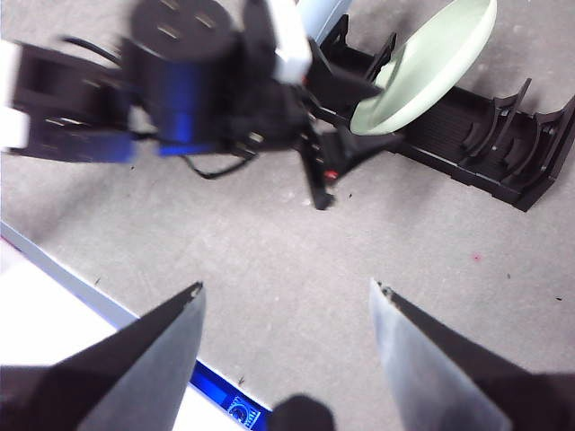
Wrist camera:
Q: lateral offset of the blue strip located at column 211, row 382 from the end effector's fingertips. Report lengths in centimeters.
left by 8.9 cm

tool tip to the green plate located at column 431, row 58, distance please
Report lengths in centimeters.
34.5 cm

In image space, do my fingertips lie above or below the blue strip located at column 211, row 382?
above

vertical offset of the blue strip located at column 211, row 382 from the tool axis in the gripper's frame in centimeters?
down by 25.8 cm

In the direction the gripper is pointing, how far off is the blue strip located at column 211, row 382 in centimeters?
23.1 cm

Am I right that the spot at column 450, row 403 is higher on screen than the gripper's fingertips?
no

